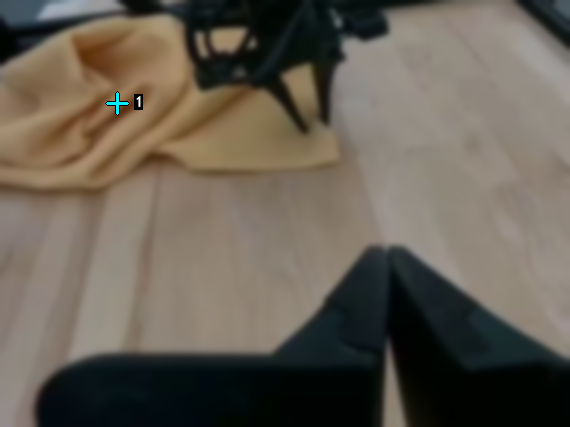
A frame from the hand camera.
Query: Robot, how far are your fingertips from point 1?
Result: 415 mm
